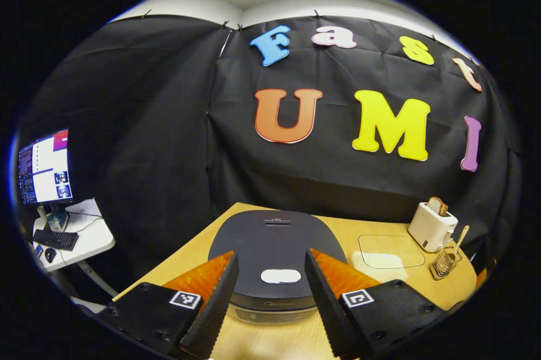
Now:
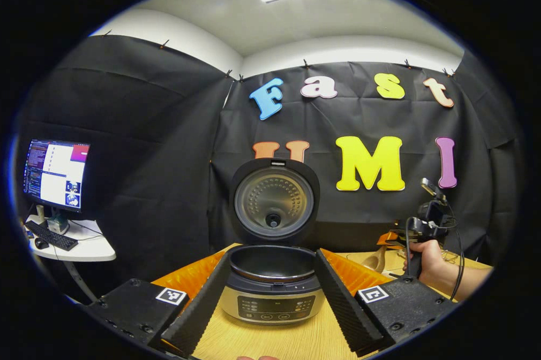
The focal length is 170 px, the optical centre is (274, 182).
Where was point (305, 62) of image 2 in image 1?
[316, 13]
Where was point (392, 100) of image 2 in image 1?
[421, 64]
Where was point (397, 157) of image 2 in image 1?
[423, 124]
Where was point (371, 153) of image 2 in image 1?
[395, 114]
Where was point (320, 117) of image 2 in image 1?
[336, 66]
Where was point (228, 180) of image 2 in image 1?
[228, 132]
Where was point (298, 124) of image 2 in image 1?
[309, 71]
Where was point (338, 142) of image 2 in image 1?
[357, 95]
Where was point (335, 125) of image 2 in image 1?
[354, 77]
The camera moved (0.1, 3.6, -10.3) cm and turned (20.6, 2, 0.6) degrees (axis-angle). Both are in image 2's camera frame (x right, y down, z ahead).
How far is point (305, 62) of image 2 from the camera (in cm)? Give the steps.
In image 1: (316, 13)
Lens distortion: too large to triangulate
Estimated depth ≈ 90.2 cm
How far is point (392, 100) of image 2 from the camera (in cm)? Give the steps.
In image 1: (421, 64)
Lens distortion: too large to triangulate
Estimated depth ≈ 62.2 cm
